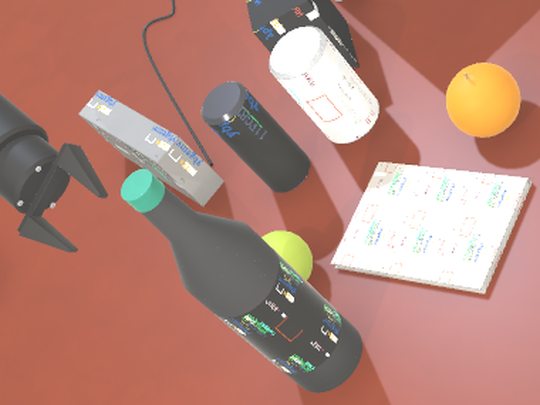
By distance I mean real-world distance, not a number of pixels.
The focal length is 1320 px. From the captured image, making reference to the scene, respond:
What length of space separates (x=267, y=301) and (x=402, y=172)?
0.851ft

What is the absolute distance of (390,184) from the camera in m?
1.322

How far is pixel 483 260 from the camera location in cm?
120.4

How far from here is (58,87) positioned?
1.749 m

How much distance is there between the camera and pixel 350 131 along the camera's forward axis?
1.380 metres

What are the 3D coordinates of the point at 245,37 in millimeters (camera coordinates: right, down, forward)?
(-29, -196, 1597)

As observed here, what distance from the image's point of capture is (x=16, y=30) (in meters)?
1.881

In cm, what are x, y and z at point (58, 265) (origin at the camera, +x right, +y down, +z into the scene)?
(-24.1, 7.2, 154.9)

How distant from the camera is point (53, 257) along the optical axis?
1562mm

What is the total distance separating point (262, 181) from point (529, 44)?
1.059 ft

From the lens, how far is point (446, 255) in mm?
1231

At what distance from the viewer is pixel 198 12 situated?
167.6 cm
